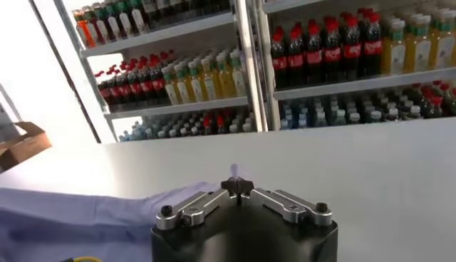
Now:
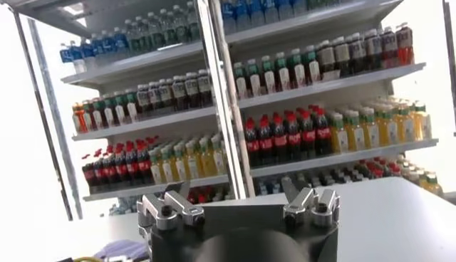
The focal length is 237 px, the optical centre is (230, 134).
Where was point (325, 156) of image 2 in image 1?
[369, 78]
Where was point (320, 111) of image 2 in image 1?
[374, 17]
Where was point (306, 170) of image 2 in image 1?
[341, 93]
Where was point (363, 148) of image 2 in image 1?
[424, 68]
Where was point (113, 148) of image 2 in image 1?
[127, 64]
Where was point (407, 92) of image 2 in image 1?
out of view
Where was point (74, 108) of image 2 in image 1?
[76, 17]
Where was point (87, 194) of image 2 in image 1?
[108, 112]
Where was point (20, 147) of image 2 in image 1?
[43, 62]
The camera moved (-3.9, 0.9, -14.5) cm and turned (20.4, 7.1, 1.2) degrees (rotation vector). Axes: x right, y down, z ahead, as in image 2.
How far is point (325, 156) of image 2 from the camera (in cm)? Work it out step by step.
In image 1: (369, 78)
Lens distortion: small
Corrected for the turn = (369, 78) rotated by (-20.4, -7.1, -1.2) degrees = (329, 162)
Disparity in y = 162 - 156 = 6 px, too small to triangulate
Estimated depth ≈ 113.5 cm
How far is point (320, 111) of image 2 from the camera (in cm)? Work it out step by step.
In image 1: (374, 17)
Lens distortion: small
Corrected for the turn = (374, 17) rotated by (-20.4, -7.1, -1.2) degrees = (324, 111)
Disparity in x = 324 - 320 = 4 px, too small to triangulate
Estimated depth ≈ 115.3 cm
